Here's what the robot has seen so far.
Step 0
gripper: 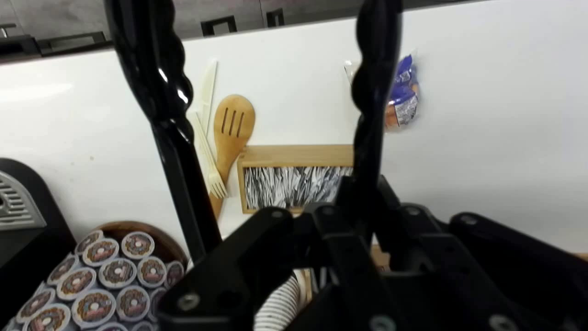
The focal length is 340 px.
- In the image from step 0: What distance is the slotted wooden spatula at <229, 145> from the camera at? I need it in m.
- about 0.513 meters
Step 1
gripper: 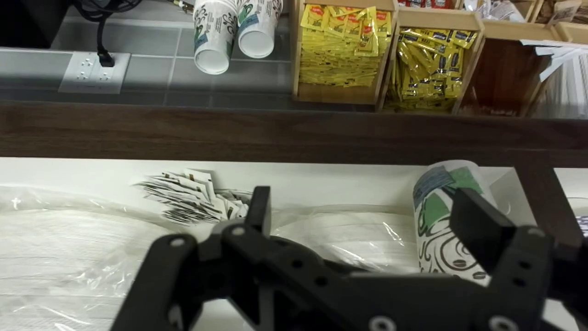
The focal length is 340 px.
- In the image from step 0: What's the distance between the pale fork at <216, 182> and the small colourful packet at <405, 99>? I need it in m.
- about 0.307 meters
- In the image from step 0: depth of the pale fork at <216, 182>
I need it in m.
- about 0.537 meters
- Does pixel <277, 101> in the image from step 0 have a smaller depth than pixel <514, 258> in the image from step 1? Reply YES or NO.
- NO
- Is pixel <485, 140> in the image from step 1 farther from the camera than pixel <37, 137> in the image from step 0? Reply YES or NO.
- NO
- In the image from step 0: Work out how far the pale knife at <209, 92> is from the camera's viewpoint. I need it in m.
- about 0.486 meters
